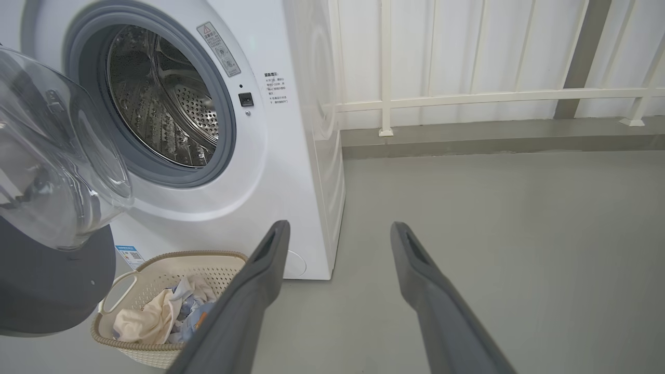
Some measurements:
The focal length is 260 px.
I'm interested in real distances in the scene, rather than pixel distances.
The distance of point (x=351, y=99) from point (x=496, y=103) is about 68 centimeters.
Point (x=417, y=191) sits 92 centimeters from the camera.
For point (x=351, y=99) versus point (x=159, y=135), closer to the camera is point (x=159, y=135).
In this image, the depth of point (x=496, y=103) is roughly 120 centimeters.
